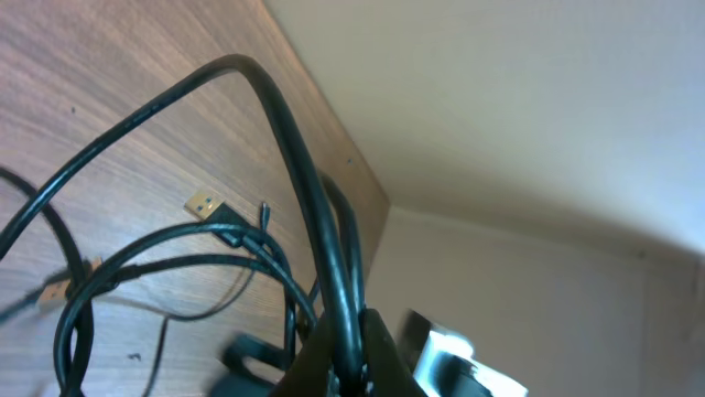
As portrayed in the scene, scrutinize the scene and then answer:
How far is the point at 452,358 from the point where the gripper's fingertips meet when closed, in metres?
0.116

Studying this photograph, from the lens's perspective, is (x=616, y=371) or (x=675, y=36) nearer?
(x=675, y=36)

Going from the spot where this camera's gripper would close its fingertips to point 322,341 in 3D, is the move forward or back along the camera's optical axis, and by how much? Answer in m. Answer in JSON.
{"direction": "back", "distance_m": 0.023}

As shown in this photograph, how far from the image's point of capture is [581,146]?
20.80 inches

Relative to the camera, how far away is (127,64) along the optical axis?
1.083 feet

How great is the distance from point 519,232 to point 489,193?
0.725 ft

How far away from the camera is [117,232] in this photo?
35.2cm

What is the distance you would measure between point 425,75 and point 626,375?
789mm

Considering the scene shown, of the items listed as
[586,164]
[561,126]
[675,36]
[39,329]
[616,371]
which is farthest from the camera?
[616,371]

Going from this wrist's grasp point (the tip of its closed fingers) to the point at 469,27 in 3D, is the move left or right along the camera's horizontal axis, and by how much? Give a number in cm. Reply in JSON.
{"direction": "right", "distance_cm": 13.2}

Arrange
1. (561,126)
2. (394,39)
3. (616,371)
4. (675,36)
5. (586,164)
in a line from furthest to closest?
1. (616,371)
2. (586,164)
3. (561,126)
4. (394,39)
5. (675,36)

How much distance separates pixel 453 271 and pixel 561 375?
0.330 metres

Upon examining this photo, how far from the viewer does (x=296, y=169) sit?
86 mm

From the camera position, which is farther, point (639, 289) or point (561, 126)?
point (639, 289)

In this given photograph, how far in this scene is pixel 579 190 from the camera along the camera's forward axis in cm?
64.6

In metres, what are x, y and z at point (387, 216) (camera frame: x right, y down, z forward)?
(0.100, 0.051, 1.069)

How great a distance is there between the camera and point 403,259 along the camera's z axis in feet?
3.343

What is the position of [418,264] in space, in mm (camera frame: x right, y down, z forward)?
(181, 181, 1002)

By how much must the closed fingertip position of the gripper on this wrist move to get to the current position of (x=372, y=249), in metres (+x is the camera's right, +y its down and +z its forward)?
(0.056, 0.109, 0.924)

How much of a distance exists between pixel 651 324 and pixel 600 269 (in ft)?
0.475

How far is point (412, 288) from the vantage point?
981 mm

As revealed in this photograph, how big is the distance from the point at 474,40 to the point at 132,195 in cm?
41.1

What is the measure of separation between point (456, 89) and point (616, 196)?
0.372 meters

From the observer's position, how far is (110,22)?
31.1cm

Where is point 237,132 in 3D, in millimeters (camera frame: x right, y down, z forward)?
(-153, -88, 470)

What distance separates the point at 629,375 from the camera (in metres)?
0.767

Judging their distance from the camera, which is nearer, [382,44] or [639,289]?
[382,44]
